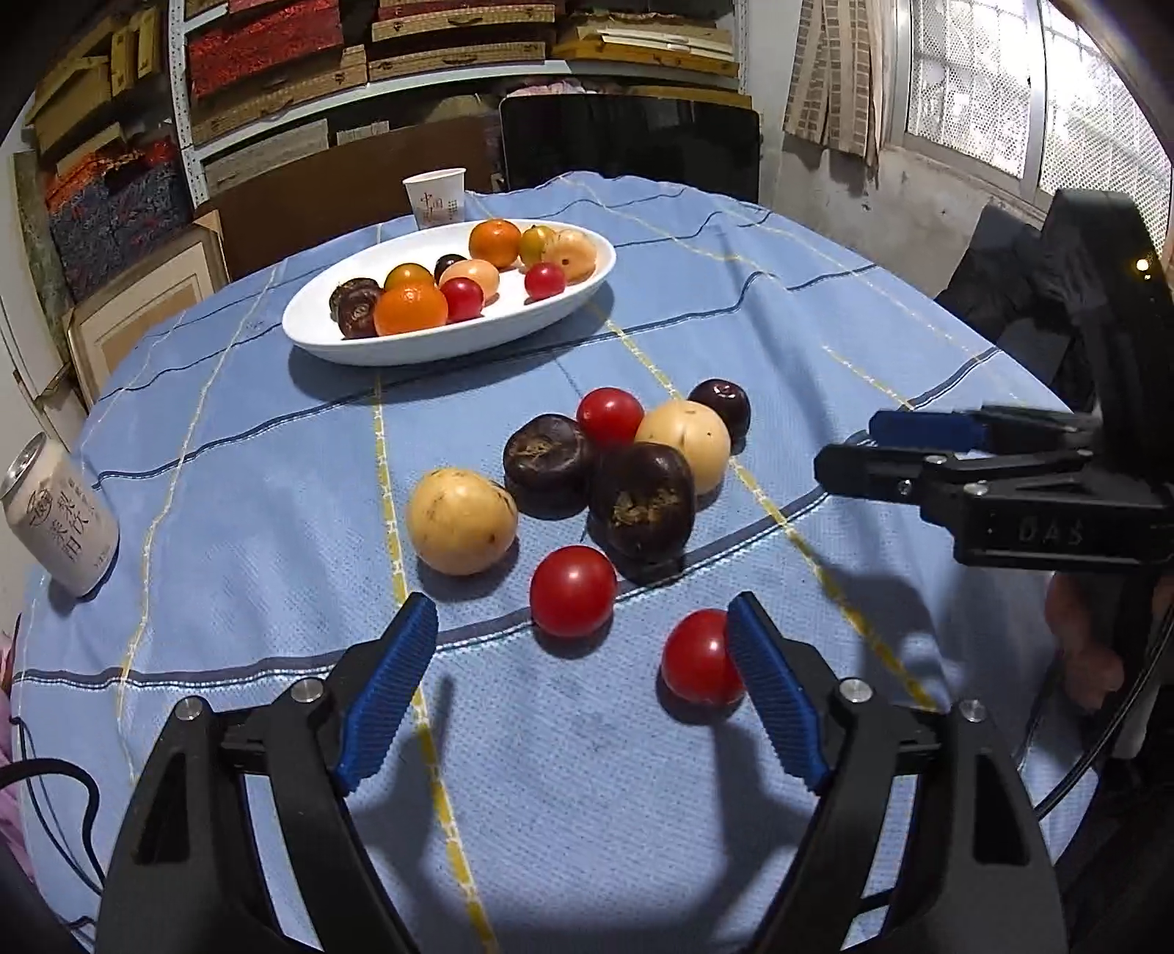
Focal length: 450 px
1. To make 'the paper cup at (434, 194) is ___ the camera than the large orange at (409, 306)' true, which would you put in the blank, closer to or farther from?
farther from
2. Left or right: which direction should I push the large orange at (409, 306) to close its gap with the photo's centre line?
right
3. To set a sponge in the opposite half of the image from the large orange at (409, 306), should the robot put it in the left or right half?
right
